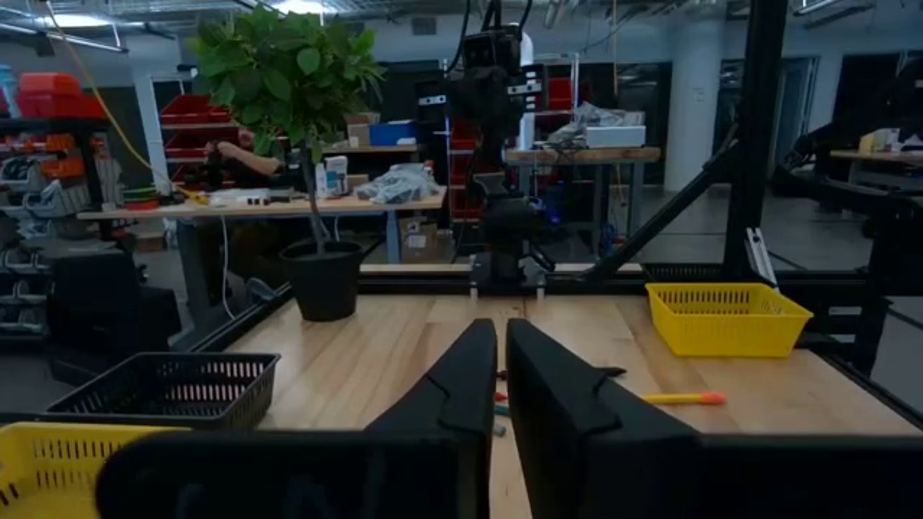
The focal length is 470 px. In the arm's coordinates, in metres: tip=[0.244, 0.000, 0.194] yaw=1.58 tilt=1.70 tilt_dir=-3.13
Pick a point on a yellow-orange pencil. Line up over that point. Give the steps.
Yellow-orange pencil: pixel (713, 398)
Spot straight below the gripper: below the image
Gap right in the image: about 0.228 m
Gap up in the image: about 0.309 m
Image right, in the arm's axes = (cos(yaw), sin(yaw)) = (cos(1.58), sin(1.58)) = (-0.009, 1.000)
Image up, in the arm's axes = (-sin(yaw), cos(yaw)) = (-1.000, -0.009)
Move = gap right * image right + gap up * image up = 0.228 * (-0.009, 1.000) + 0.309 * (-1.000, -0.009) = (-0.311, 0.225) m
Target = tip + move = (0.244, 0.000) + (-0.311, 0.225) = (-0.067, 0.225) m
Length of the move = sqrt((-0.311)^2 + 0.225^2) = 0.384 m
Already lined up (within 0.02 m)? 0.384 >= 0.02, so no
